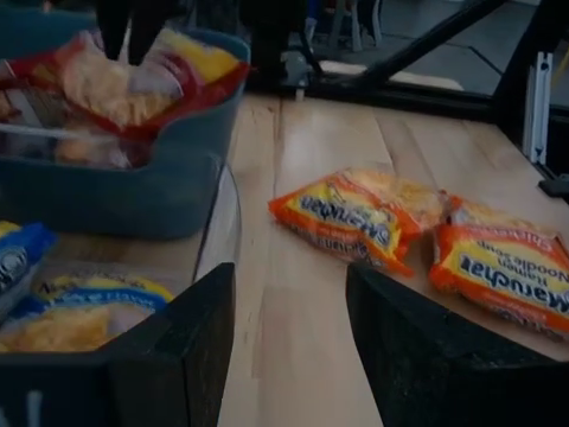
Query: Swinging the camera right or left: which one points it more at the packet at (505, 265)?
Result: Right
Query: To tow the packet at (505, 265) further from the centre of the photo, which side of it should the rope be tied to, left or right?
Result: Right
